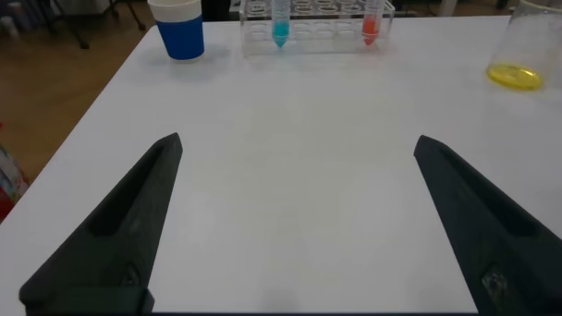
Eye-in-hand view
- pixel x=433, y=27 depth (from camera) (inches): 23.0
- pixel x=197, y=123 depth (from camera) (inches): 14.4
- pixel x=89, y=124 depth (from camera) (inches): 14.3
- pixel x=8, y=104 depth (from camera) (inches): 66.0
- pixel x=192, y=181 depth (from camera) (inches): 11.8
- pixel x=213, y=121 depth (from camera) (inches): 14.5
